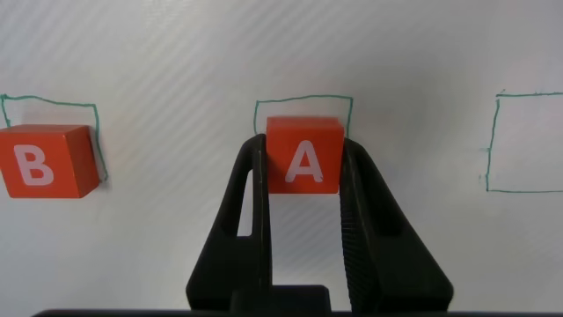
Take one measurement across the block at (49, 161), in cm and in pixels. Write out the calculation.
Actual size: about 3.1 cm
Edges: (49, 125), (49, 197)
Size in the image = 197 - 125 = 72 px
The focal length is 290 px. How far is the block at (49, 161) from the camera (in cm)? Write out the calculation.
Depth = focal length * actual size / size in the image = 290 * 3.1 / 72 = 12.5 cm
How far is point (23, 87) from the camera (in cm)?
11.9
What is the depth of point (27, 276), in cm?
14.9
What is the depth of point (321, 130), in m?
0.106
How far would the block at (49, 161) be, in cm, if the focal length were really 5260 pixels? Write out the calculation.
Depth = focal length * actual size / size in the image = 5260 * 3.1 / 72 = 226.5 cm
